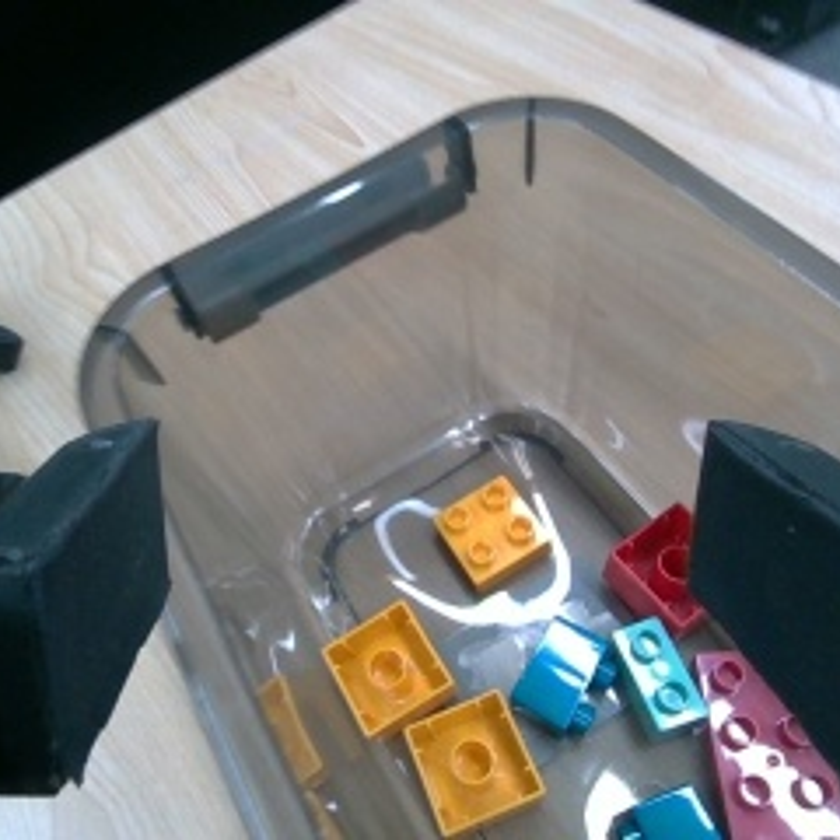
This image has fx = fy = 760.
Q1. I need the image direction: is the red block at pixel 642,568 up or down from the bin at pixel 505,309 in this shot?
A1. down

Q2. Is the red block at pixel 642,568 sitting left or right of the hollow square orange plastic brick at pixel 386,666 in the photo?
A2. right

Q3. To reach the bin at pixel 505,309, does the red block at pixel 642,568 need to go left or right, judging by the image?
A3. left

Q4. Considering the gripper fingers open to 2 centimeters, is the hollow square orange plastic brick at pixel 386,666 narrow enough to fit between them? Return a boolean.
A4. false

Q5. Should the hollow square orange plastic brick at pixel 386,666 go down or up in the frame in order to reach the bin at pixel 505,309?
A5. up

